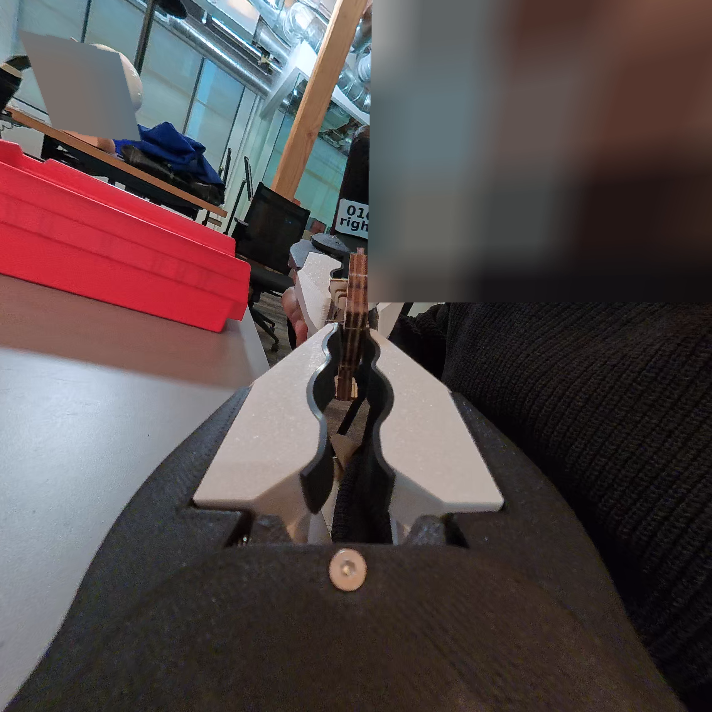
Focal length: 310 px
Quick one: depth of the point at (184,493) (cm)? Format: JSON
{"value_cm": 6.5}
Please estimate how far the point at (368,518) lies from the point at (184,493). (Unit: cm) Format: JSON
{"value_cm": 23.5}
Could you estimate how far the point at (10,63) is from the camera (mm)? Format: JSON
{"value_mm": 2807}
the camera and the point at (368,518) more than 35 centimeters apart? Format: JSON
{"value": false}
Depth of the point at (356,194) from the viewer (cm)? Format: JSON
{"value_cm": 25.2}
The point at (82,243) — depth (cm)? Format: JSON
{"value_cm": 30.9}
